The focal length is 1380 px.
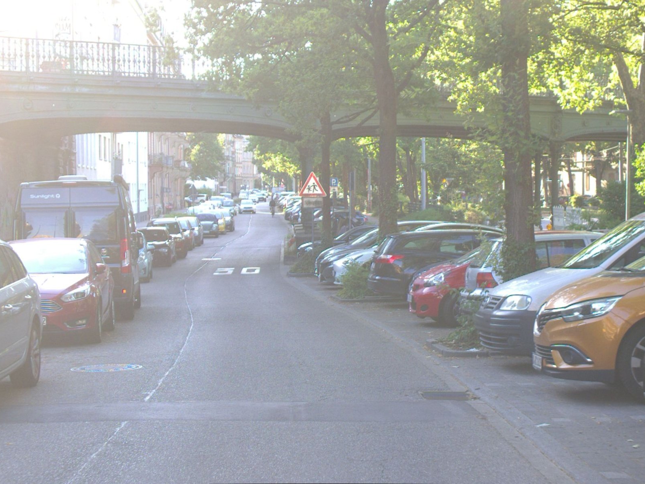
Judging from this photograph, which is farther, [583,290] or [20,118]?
[20,118]

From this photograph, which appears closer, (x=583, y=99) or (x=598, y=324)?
(x=598, y=324)

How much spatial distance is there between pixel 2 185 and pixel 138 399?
32534 millimetres

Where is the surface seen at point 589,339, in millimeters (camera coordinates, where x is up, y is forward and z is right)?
(-805, 11528, 2227)

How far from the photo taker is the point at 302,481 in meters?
8.29

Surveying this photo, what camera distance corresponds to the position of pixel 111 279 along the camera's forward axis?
1993 centimetres

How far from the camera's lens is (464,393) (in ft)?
42.9

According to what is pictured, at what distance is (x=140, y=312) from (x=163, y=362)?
887 centimetres

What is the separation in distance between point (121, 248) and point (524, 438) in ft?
47.7

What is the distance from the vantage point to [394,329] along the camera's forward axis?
848 inches

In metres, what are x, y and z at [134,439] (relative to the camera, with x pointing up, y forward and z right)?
(-1.41, 9.91, -1.35)

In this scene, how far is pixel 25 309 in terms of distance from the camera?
12.3 metres

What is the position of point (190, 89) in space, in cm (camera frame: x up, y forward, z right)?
(530, 4837, -464)

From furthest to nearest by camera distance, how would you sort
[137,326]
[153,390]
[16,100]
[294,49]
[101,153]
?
[101,153], [16,100], [294,49], [137,326], [153,390]

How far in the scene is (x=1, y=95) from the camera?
43.4 meters

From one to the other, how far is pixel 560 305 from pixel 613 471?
372 centimetres

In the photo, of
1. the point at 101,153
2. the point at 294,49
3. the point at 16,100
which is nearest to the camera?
the point at 294,49

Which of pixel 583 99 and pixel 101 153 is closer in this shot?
pixel 583 99

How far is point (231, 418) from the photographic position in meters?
11.1

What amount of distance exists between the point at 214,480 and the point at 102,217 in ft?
51.7

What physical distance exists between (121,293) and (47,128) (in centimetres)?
3269

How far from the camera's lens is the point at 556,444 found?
9.79 metres

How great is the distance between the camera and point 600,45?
117 ft
